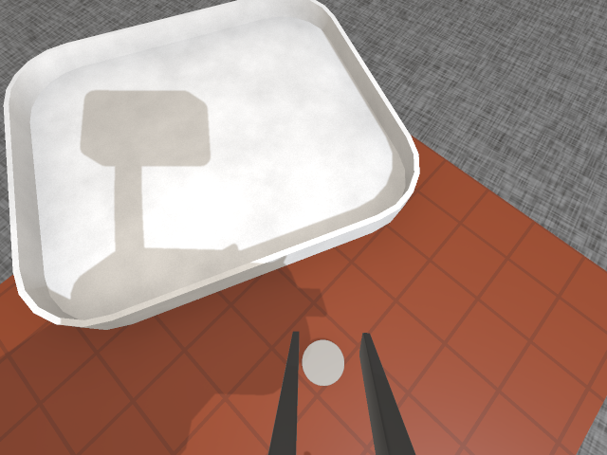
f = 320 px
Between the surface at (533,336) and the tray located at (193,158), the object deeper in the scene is the tray located at (193,158).
